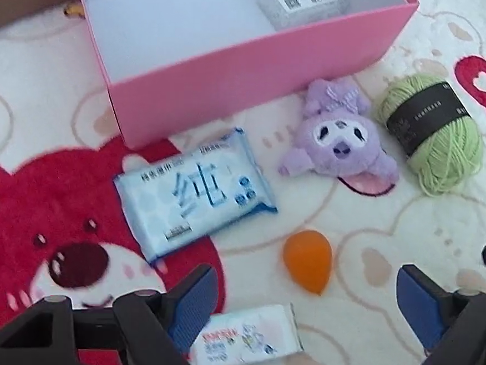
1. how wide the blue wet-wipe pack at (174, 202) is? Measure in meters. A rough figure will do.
It measures about 0.07m.
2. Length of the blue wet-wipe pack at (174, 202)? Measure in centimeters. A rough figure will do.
Maybe 12cm.
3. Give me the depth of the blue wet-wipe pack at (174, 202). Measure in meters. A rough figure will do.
Somewhere near 0.33m.
